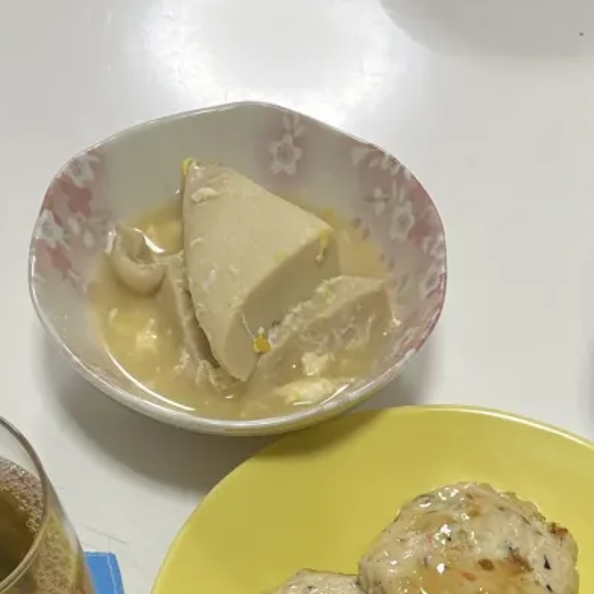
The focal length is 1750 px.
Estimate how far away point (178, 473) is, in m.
0.607
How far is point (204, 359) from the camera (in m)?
0.605
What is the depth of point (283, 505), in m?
0.576
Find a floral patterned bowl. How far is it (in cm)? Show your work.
Pixel: (266, 163)
Opposite edges: (32, 242), (442, 230)
Apparent span = √((442 − 32)² + (242 − 230)²) = 410 px
Real span ≈ 14.7 cm
Distance from the camera = focal length × real span ÷ apparent span = 1750 × 14.7 ÷ 410 = 62.7 cm
